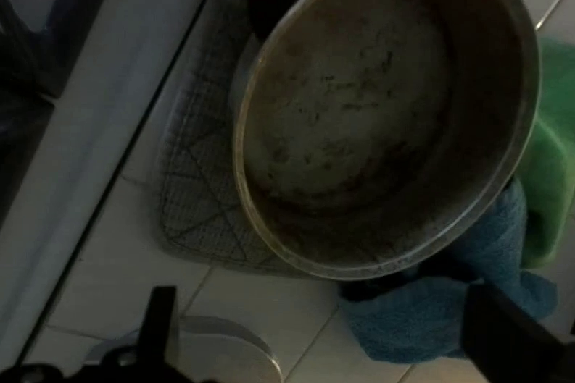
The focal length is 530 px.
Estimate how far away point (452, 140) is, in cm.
32.5
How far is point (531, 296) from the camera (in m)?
0.373
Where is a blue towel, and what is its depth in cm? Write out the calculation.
Position in the image: (405, 323)
Endpoints: (364, 350), (520, 254)
Size in the image = √((520 - 364)² + (350 - 254)²) = 183 px
Actual size ≈ 12.3 cm
Depth = focal length × actual size / size in the image = 530 × 12.3 / 183 = 35.6 cm
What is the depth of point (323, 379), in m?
0.440
